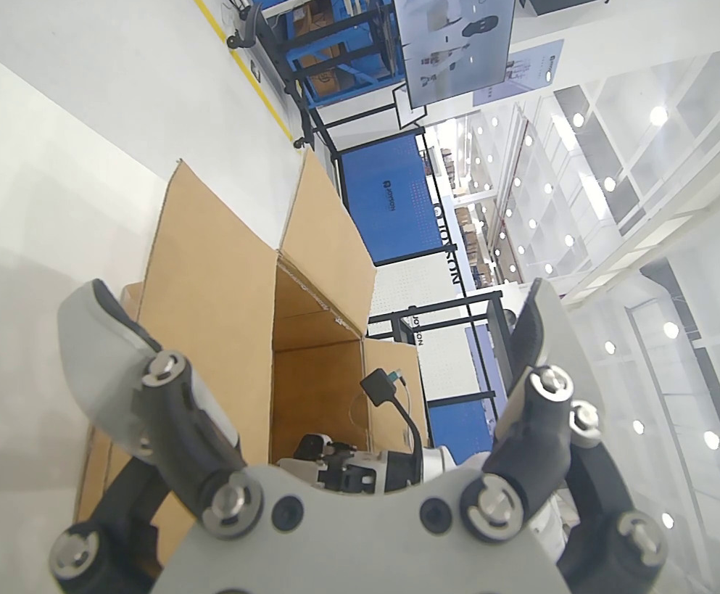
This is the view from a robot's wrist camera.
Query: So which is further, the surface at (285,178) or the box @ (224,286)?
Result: surface at (285,178)
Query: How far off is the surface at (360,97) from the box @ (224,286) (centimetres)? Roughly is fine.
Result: 364
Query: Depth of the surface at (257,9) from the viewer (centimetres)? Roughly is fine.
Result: 209
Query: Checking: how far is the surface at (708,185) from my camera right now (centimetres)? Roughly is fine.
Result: 349
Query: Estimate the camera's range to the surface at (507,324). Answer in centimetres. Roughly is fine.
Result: 106
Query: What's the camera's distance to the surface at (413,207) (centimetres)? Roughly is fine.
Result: 346
